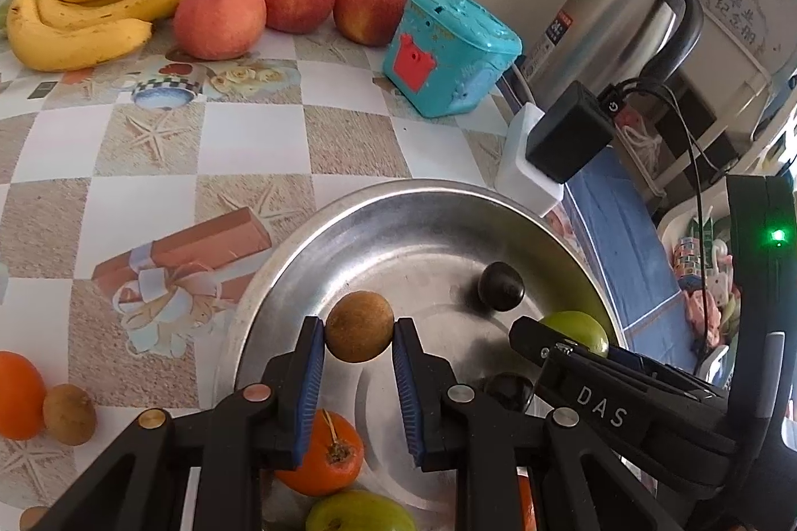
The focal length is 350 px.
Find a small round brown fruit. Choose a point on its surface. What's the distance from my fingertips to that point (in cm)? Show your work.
Where the fingertips would meet: at (353, 325), depth ≈ 13.1 cm
Small round brown fruit: at (358, 325), depth ≈ 11.1 cm
Ahead = object depth - fingertip depth = 11.1 - 13.1 = -2.0 cm
Right of the fingertips ≈ 0.2 cm
Down from the fingertips ≈ -0.5 cm
Straight-line distance = √(ahead² + right² + down²) = √((-2.0)² + 0.2² + (-0.5)²) = 2.1 cm
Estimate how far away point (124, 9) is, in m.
0.193
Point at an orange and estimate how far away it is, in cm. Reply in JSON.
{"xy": [333, 461], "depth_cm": 10.4}
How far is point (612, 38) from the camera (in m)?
0.242
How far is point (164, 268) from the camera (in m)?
0.150
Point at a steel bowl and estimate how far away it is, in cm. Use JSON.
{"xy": [419, 243], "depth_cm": 19.0}
